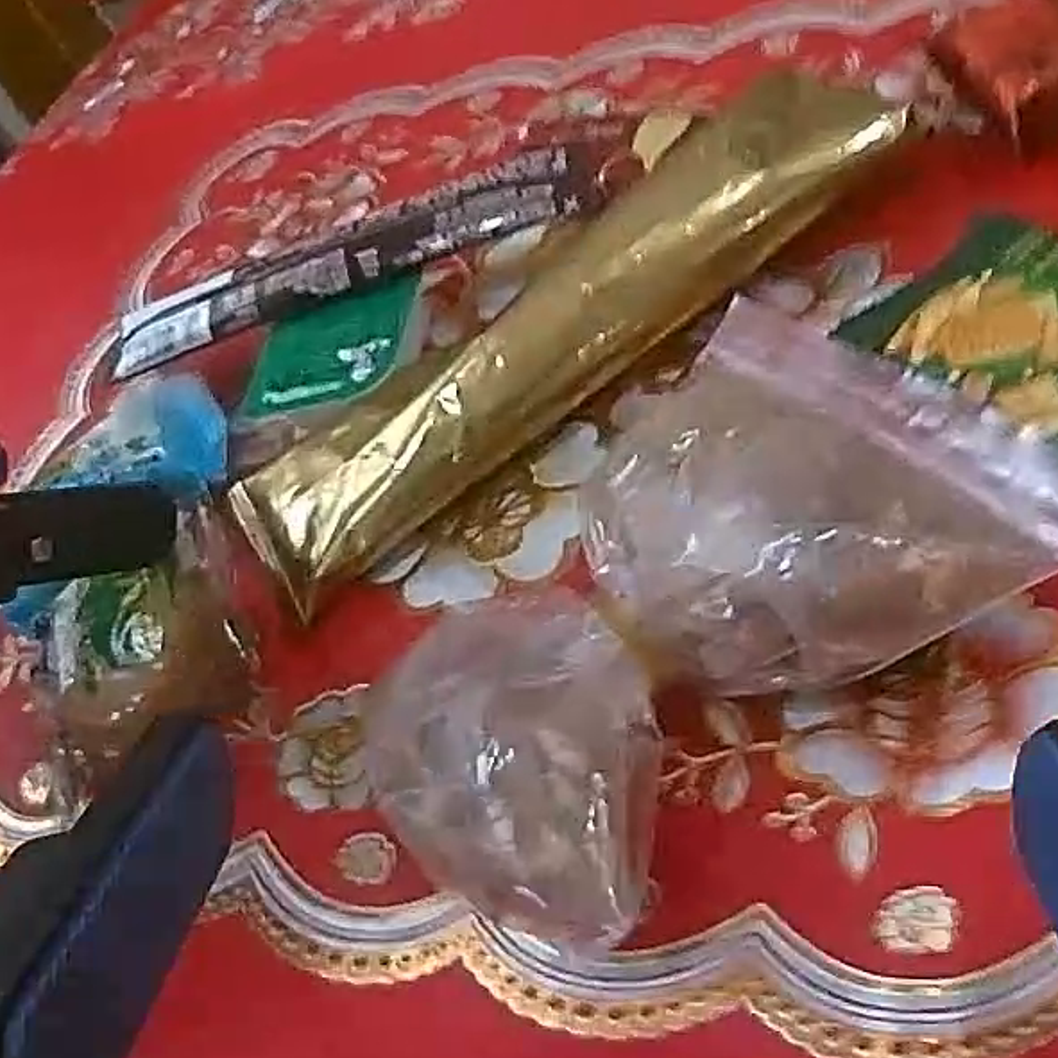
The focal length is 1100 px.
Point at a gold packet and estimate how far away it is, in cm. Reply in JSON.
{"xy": [792, 140], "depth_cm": 23.3}
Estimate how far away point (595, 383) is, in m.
0.233
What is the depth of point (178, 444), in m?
0.257
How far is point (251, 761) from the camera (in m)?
0.213
